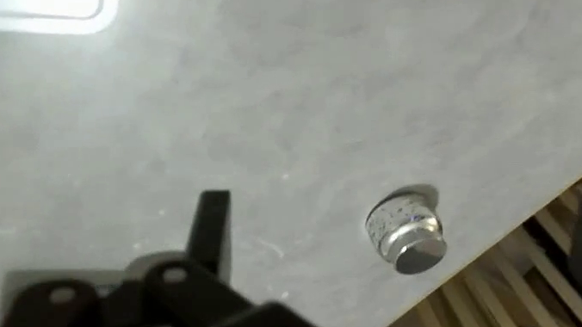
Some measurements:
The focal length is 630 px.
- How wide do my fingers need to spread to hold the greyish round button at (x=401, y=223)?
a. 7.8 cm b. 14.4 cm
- a.
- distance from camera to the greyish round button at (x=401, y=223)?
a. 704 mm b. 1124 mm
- a.
